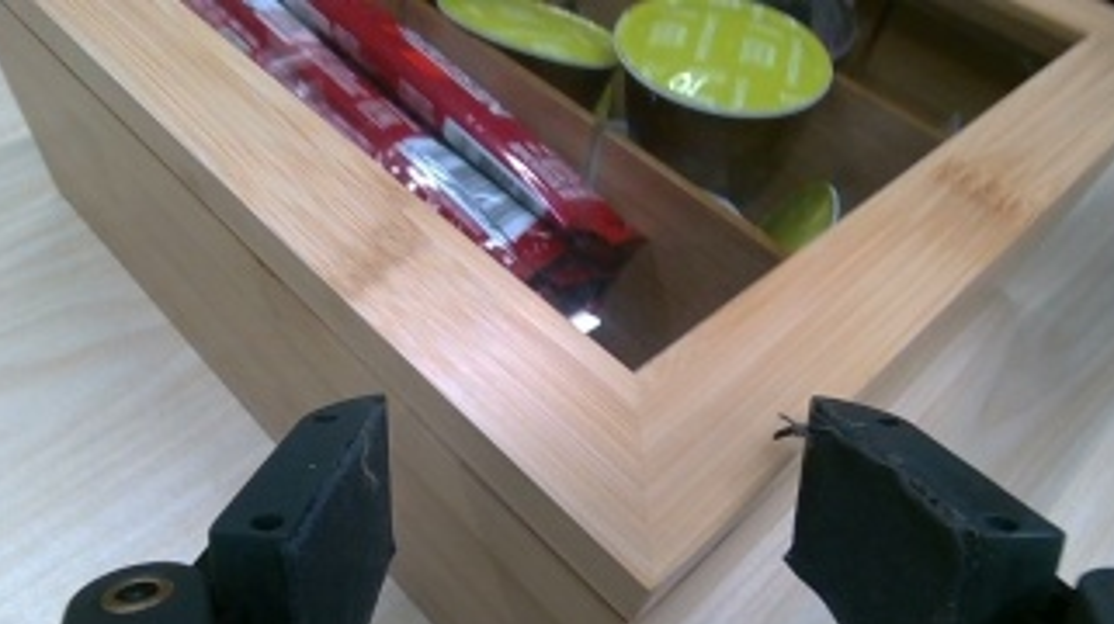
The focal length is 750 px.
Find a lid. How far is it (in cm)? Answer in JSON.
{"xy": [727, 57], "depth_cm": 17.7}
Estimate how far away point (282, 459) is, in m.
0.08
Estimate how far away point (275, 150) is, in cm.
12.9
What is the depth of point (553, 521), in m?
0.10
